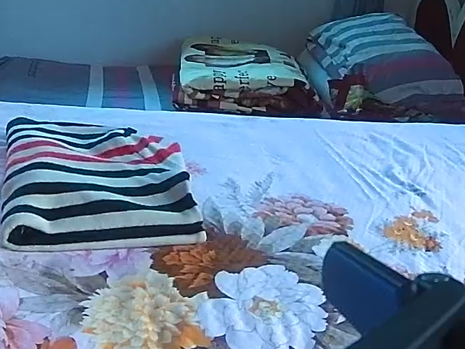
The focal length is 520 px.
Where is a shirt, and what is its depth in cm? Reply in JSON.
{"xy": [99, 187], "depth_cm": 36.7}
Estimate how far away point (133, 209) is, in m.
0.347
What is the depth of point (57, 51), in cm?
225.8
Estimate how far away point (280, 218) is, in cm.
37.6
